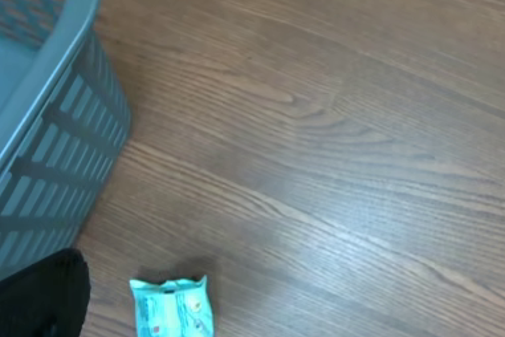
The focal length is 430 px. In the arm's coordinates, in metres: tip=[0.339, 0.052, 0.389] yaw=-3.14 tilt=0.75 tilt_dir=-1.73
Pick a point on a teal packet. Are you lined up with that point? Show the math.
Teal packet: at (172, 304)
Going straight down, the gripper lands at: (256, 252)
Error right in the image ≈ -0.078 m
Error up in the image ≈ -0.049 m
Image right, in the arm's axes = (cos(yaw), sin(yaw)) = (cos(-3.14), sin(-3.14)) = (-1.000, -0.002)
Image up, in the arm's axes = (-sin(yaw), cos(yaw)) = (0.002, -1.000)
Move = error right × image right + error up × image up = -0.078 × (-1.000, -0.002) + (-0.049) × (0.002, -1.000) = (0.078, 0.049) m
Target = tip + move = (0.339, 0.052) + (0.078, 0.049) = (0.417, 0.101) m
Distance to move = √(0.078² + 0.049²) = 0.092 m
Lined up (within 0.02 m)? 0.092 ≥ 0.02, so no
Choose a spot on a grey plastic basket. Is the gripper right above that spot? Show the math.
Grey plastic basket: at (8, 114)
Going straight down, the gripper lands at: (256, 252)
Error right in the image ≈ -0.134 m
Error up in the image ≈ 0.067 m
Image right, in the arm's axes = (cos(yaw), sin(yaw)) = (cos(-3.14), sin(-3.14)) = (-1.000, -0.002)
Image up, in the arm's axes = (-sin(yaw), cos(yaw)) = (0.002, -1.000)
Move = error right × image right + error up × image up = -0.134 × (-1.000, -0.002) + 0.067 × (0.002, -1.000) = (0.134, -0.067) m
Target = tip + move = (0.339, 0.052) + (0.134, -0.067) = (0.473, -0.015) m
Distance to move = √(0.134² + (-0.067)²) = 0.150 m
Lined up (within 0.02 m)? 0.150 ≥ 0.02, so no
